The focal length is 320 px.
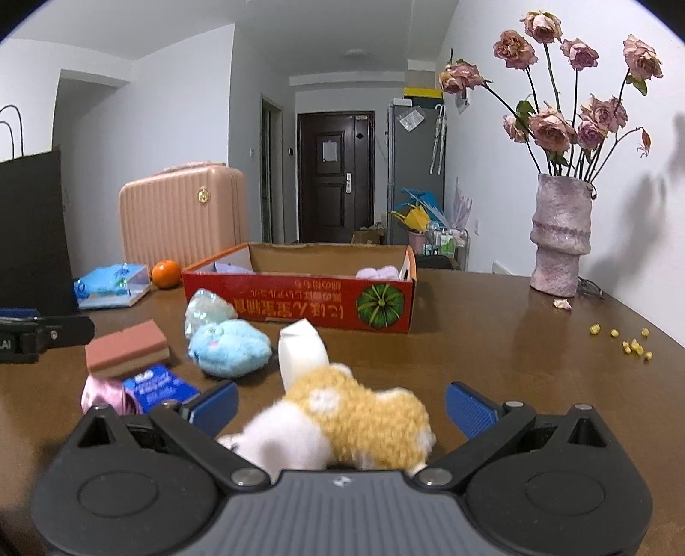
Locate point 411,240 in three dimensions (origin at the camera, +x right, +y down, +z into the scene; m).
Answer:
(0.625, -0.632, 2.861)

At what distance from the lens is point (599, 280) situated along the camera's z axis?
0.625m

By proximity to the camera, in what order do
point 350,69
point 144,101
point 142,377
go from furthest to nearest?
point 350,69 → point 144,101 → point 142,377

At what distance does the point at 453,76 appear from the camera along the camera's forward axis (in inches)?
14.80

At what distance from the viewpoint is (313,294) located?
0.399m

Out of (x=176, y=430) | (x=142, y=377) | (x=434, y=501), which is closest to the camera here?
(x=434, y=501)

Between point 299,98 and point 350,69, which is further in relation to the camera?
point 299,98

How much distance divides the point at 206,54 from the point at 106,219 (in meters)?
2.152

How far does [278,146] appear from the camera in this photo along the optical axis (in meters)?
3.782

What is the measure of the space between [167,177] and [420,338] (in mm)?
598

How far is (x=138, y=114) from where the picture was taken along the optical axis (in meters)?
2.392

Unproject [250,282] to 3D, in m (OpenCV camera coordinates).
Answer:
(-0.123, -0.035, 0.406)

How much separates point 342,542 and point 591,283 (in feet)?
2.471

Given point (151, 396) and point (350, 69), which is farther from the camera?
point (350, 69)

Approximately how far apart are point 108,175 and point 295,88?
301.3 cm

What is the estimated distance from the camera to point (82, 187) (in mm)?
2731

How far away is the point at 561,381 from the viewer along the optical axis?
285mm

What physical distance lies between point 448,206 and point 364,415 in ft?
9.301

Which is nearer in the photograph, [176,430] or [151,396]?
[176,430]

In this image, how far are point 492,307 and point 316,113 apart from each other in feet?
16.035

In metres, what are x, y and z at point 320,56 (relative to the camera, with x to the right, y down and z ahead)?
(-0.289, -3.227, 3.116)

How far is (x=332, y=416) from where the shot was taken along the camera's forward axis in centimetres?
18.4

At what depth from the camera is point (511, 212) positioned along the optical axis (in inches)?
49.93
